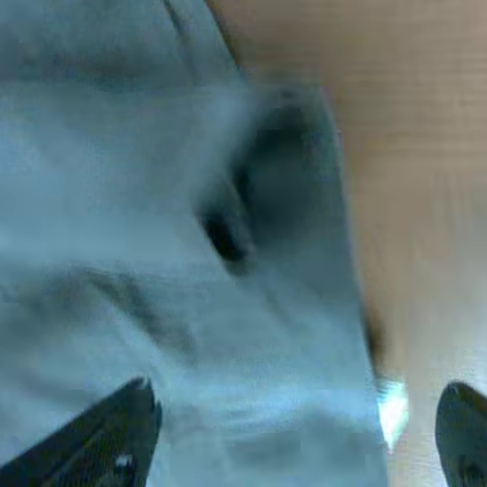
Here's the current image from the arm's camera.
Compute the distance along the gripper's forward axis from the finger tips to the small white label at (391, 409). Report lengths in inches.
2.3
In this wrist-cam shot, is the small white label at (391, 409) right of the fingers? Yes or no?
Yes.
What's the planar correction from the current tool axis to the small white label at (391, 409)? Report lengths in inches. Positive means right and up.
[1.5, -2.4]
